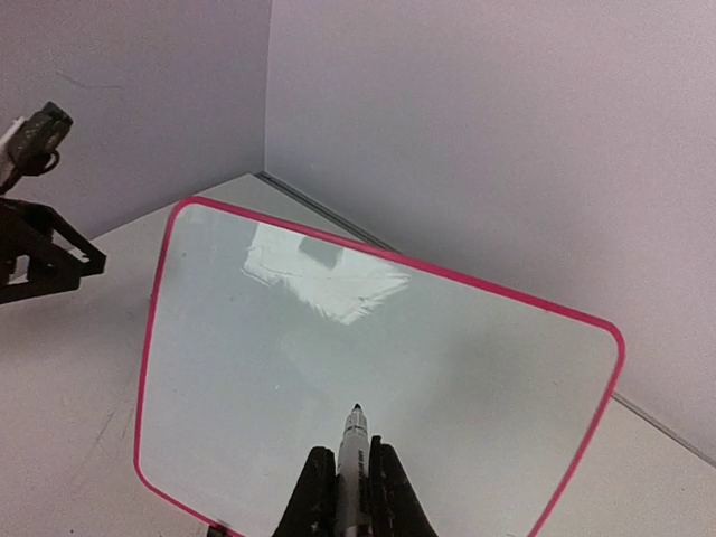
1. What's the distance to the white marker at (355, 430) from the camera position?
about 9.9 cm
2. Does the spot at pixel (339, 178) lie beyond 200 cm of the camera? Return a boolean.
false
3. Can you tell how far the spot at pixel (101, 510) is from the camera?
about 28.2 cm
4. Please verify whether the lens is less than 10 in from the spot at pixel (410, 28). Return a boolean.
false
